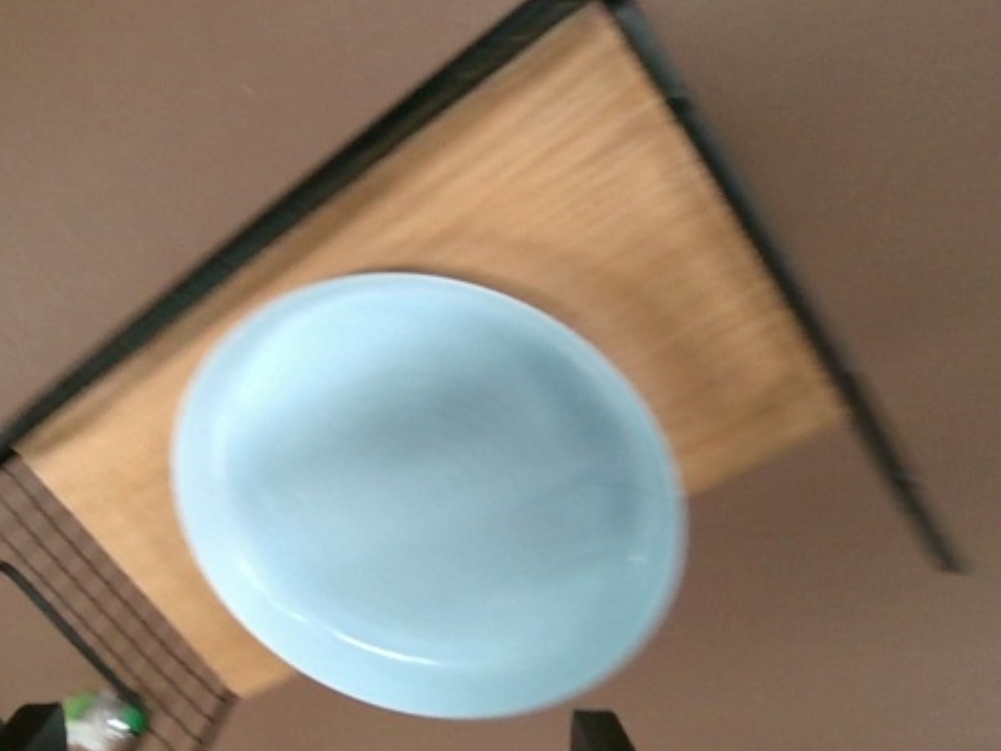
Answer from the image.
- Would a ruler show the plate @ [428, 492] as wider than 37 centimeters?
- no
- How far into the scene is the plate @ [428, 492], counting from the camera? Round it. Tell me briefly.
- In camera coordinates, the plate @ [428, 492] has a depth of 32 centimeters.
